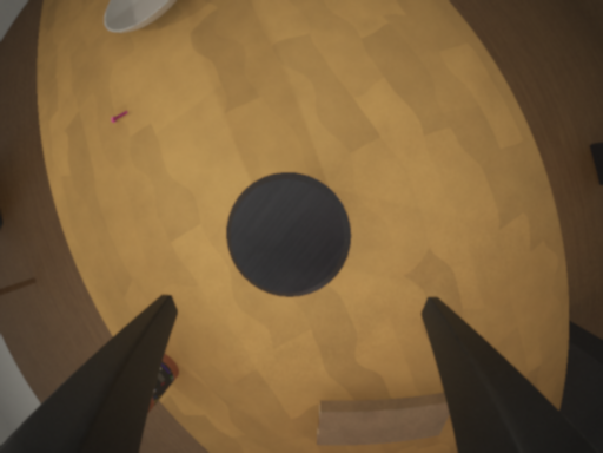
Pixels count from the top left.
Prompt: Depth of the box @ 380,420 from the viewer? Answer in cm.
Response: 25 cm.

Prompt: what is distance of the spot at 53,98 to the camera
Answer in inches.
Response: 10 in.

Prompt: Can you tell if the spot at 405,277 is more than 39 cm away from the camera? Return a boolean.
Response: False

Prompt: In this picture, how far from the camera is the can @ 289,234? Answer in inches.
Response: 5 in.

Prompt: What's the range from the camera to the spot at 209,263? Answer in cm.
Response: 26 cm.

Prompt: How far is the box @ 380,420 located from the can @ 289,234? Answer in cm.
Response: 29 cm.

